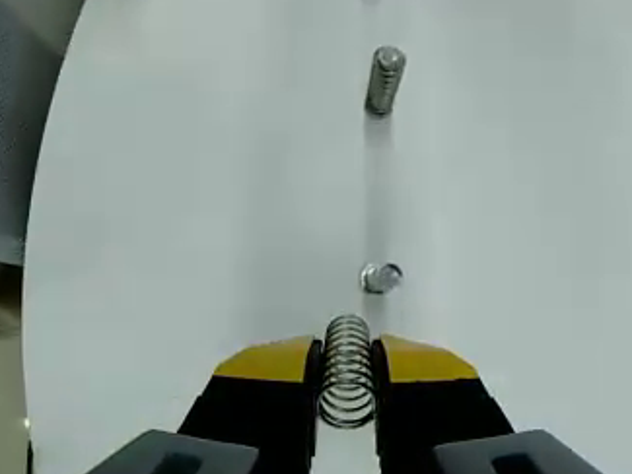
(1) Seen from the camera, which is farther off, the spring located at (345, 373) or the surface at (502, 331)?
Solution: It would be the surface at (502, 331).
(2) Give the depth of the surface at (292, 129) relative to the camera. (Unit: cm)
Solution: About 22.9 cm from the camera.
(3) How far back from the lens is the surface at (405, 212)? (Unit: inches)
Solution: I'd say 8.7 in.
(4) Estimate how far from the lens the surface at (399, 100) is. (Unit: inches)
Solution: Its depth is about 9.0 in.
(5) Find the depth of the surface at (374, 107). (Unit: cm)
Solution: Around 22.1 cm.
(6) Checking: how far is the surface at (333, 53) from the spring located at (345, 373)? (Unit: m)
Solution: Somewhere around 0.193 m.
